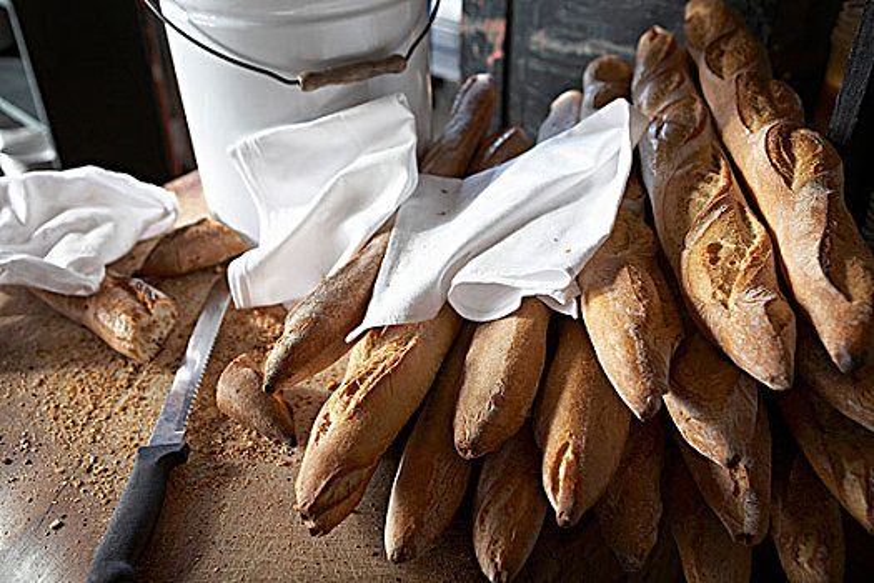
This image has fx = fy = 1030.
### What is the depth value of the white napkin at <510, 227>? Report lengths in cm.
Roughly 85.3 cm

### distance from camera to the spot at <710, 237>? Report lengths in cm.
Roughly 79.3 cm

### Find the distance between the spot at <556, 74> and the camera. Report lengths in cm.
Roughly 122.9 cm

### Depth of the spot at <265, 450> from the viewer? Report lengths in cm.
Roughly 80.8 cm

